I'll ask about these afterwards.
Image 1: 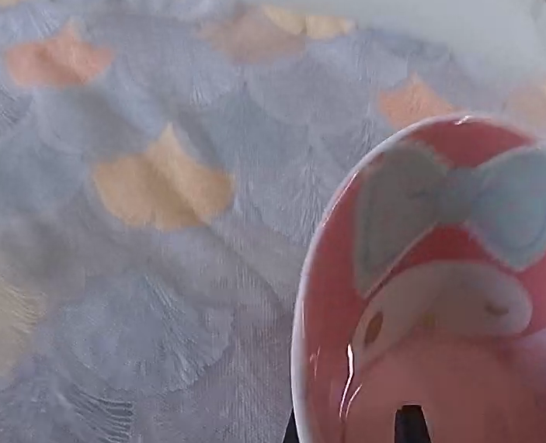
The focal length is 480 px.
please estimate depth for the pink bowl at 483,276 15.3 centimeters
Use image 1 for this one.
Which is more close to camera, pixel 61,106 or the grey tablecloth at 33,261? The grey tablecloth at 33,261
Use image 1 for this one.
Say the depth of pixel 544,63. 31.6 centimeters
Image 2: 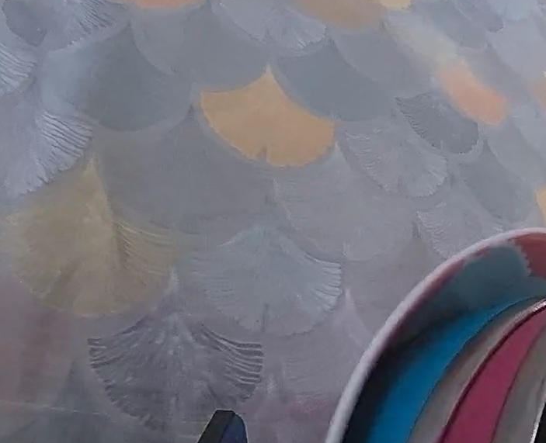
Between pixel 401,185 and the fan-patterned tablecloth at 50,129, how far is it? 14.6 centimeters
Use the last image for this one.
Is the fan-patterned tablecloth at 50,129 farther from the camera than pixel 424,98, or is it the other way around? Pixel 424,98
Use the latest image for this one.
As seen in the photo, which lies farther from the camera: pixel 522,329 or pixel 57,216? Pixel 57,216
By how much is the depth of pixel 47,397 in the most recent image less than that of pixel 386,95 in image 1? 12.2 centimeters
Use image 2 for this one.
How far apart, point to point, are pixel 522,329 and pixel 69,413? 12.2 centimeters
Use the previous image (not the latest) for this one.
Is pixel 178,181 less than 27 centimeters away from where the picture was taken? Yes
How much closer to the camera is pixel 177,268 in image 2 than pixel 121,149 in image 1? 3.9 centimeters
